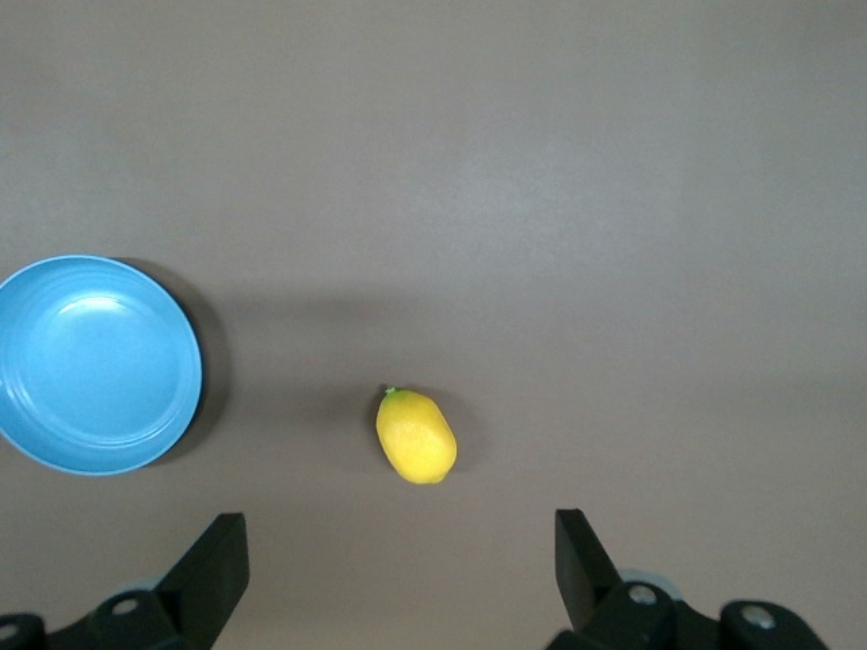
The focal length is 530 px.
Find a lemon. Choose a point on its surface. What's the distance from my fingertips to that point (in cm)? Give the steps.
Where the fingertips would meet: pixel (402, 517), depth ≈ 16.4 cm
Lemon: pixel (416, 436), depth ≈ 43.6 cm
Forward = object depth − fingertip depth = 43.6 − 16.4 = 27.2 cm
Right of the fingertips ≈ -0.6 cm
Down from the fingertips ≈ 3.1 cm
Straight-line distance = √(forward² + right² + down²) = √(27.2² + (-0.6)² + 3.1²) = 27.4 cm
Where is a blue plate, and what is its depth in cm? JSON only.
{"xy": [95, 363], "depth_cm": 47.5}
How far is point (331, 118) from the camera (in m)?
0.45
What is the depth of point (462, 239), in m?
0.47
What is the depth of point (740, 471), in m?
0.51
